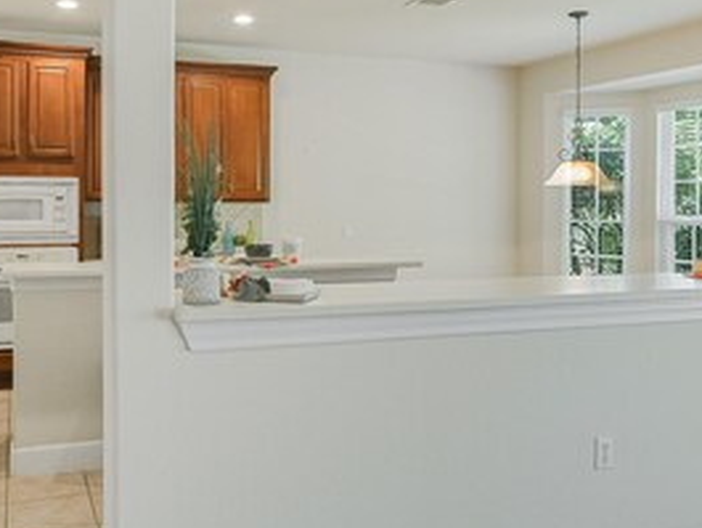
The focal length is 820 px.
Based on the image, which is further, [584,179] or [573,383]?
[584,179]

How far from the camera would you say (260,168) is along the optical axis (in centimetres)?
674

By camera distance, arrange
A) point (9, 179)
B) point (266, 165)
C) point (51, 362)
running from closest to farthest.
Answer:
point (51, 362) < point (9, 179) < point (266, 165)

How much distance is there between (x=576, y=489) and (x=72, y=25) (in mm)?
4873

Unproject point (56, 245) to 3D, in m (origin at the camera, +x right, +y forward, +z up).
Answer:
(-2.15, 5.87, 0.14)

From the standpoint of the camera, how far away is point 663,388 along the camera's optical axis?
10.2 feet

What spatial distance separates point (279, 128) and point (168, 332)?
4971 mm

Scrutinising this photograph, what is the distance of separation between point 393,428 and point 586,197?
5789 millimetres

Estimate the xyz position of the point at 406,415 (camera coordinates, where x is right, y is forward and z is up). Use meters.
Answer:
(0.17, 2.67, -0.47)

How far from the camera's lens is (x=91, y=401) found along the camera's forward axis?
4.18 m

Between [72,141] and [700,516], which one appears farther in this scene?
[72,141]

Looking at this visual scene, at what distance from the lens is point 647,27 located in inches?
246

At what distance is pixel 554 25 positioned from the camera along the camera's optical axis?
6.15 meters

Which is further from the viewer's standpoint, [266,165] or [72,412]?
[266,165]

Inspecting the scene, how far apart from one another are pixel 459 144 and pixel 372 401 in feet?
18.6

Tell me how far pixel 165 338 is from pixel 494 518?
4.18 ft

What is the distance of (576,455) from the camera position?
2960mm

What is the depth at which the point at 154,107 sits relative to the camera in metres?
2.26

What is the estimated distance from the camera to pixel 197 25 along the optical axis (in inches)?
235

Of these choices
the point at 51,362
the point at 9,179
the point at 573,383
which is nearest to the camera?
the point at 573,383

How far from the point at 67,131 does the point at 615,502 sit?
4.47 meters

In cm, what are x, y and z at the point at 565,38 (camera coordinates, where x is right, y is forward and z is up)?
(173, 668, 184)

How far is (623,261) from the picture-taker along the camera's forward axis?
25.2ft
